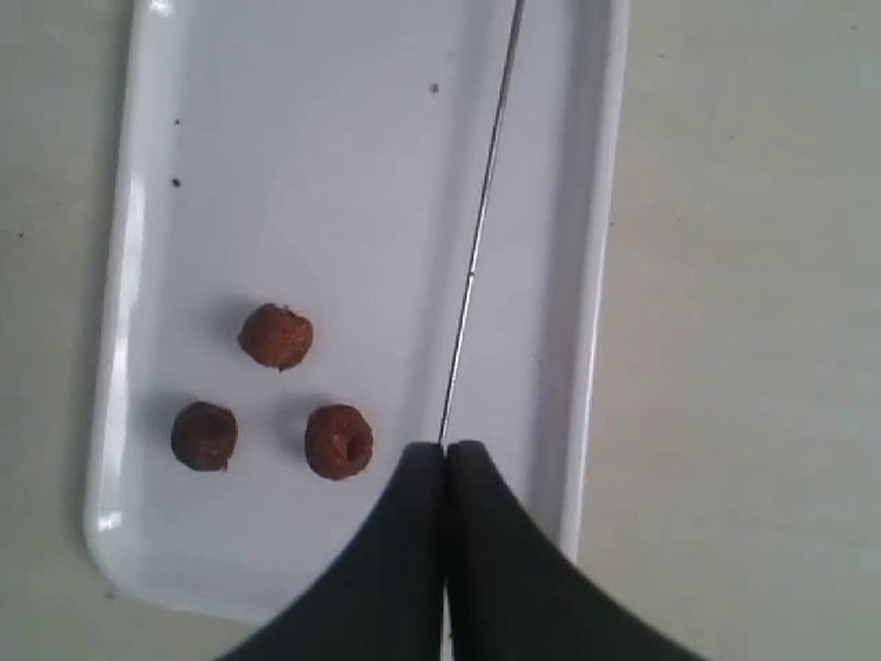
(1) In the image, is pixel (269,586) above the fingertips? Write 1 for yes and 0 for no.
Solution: 0.
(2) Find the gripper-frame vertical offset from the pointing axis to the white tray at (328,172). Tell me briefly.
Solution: You'd move 29 mm up.
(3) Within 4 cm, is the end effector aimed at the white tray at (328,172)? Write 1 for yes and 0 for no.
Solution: 0
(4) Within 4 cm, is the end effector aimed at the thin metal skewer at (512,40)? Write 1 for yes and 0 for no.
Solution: 0
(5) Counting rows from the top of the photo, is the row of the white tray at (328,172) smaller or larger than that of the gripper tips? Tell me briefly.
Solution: The row number is smaller for the white tray at (328,172).
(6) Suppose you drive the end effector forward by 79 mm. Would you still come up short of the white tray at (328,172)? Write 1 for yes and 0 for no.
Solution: 1
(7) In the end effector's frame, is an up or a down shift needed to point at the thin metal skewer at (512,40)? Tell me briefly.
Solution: Move the gripper up.
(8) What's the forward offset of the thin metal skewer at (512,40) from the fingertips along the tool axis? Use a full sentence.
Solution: The forward distance from the fingertips along the gripper's axis to the thin metal skewer at (512,40) is 162 mm.
